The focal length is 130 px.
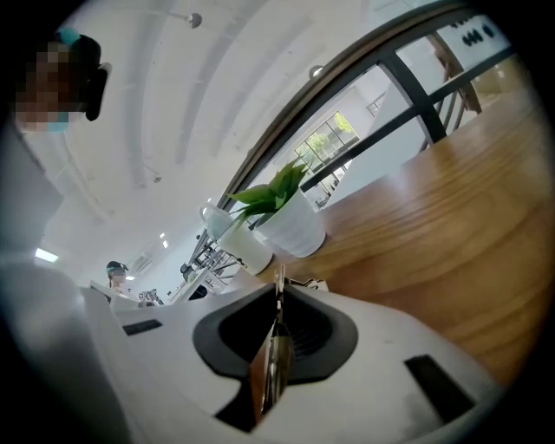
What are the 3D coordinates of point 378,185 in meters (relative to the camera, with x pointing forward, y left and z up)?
(0.216, -0.199, 0.067)

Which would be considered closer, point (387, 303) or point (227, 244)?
point (387, 303)

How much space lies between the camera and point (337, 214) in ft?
0.851

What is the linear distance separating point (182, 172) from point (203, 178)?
869 millimetres

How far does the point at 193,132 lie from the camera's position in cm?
300.1

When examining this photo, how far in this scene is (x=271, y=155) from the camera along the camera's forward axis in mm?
453

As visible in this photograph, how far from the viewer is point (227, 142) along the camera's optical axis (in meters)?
4.453

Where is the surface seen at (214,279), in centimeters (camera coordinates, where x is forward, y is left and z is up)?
(146.0, 77.8, -75.4)

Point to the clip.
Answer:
(275, 350)

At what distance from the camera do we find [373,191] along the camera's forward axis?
0.217 metres

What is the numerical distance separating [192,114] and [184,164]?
1.812 metres

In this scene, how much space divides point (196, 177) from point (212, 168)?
0.723m

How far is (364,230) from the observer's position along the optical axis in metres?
0.167

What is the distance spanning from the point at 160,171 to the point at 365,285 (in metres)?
4.867

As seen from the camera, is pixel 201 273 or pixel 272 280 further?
pixel 201 273

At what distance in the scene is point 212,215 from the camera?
0.964 feet

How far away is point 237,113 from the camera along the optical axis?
350.7cm

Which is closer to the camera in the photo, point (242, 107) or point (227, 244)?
point (227, 244)
